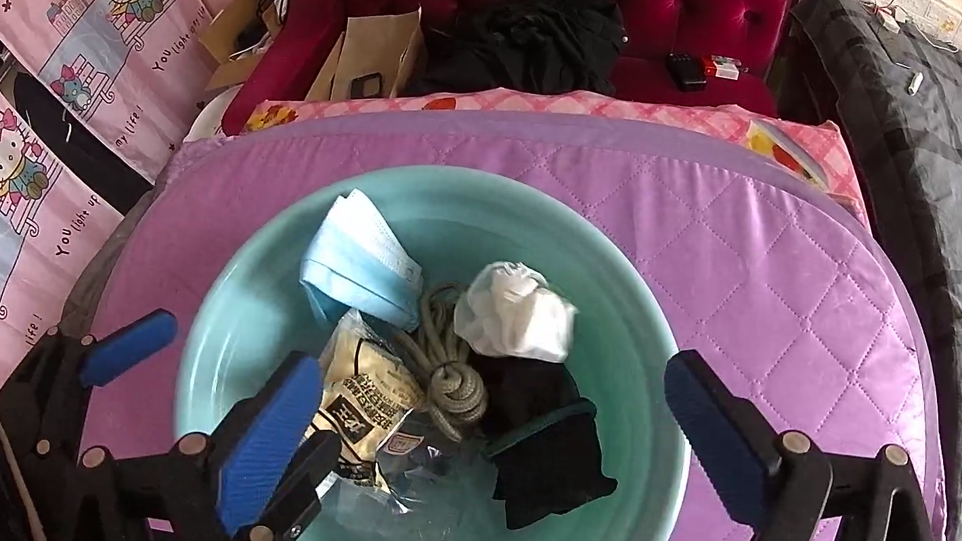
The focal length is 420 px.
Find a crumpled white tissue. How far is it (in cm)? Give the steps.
Pixel: (515, 319)
Edges: (511, 356), (520, 263)
Apparent span = √((520 - 511)² + (356 - 263)²) = 93 px
Real span ≈ 4.3 cm
Depth = focal length × real span / apparent span = 420 × 4.3 / 93 = 19.4 cm
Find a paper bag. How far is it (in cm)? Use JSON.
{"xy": [369, 55], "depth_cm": 89.7}
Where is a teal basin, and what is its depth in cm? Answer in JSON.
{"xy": [640, 326], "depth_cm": 17.2}
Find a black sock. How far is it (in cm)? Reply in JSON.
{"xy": [545, 441], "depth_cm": 17.2}
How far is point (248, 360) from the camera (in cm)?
22.2
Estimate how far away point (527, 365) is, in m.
0.207
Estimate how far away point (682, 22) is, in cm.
81.2
